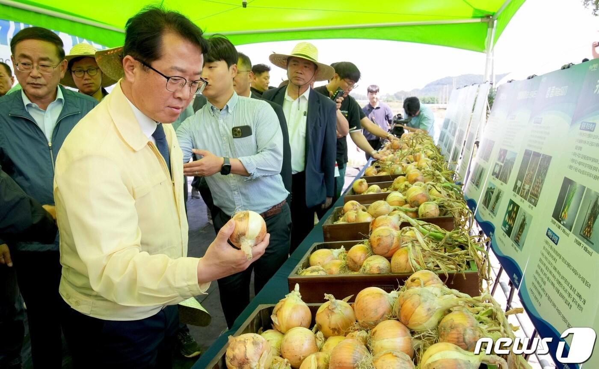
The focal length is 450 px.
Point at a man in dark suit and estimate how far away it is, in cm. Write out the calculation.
Pixel: (307, 136)
Edges: (296, 247), (302, 42)
Size in pixels = √((302 − 296)² + (247 − 42)²) = 205 px
True size ≈ 115.8 cm
Depth = focal length × true size ÷ size in pixels = 450 × 115.8 ÷ 205 = 254.2 cm
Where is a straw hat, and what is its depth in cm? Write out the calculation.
Pixel: (305, 55)
Edges: (271, 54), (334, 70)
Size in pixels = √((334 − 271)² + (70 − 54)²) = 65 px
True size ≈ 36.1 cm
Depth = focal length × true size ÷ size in pixels = 450 × 36.1 ÷ 65 = 249.9 cm
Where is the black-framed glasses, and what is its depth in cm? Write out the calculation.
Pixel: (180, 82)
Edges: (135, 59), (203, 90)
Size in pixels = √((203 − 135)² + (90 − 59)²) = 75 px
True size ≈ 17.8 cm
Depth = focal length × true size ÷ size in pixels = 450 × 17.8 ÷ 75 = 106.8 cm
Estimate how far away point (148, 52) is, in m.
1.04
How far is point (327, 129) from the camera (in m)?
2.55
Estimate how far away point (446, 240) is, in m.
1.31
